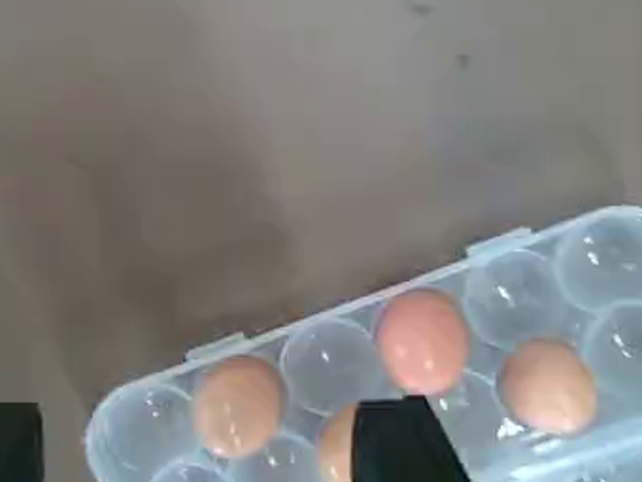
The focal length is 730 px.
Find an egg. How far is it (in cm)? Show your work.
Location: (422, 327)
Endpoints: (378, 342), (467, 342)
Size in pixels = 467 - 378 = 89 px
Actual size ~ 4.1 cm
Distance from the camera = focal length * actual size / size in pixels = 730 * 4.1 / 89 = 33.6 cm
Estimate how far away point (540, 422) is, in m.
0.345
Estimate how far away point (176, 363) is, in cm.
39.1
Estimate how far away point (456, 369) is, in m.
0.335
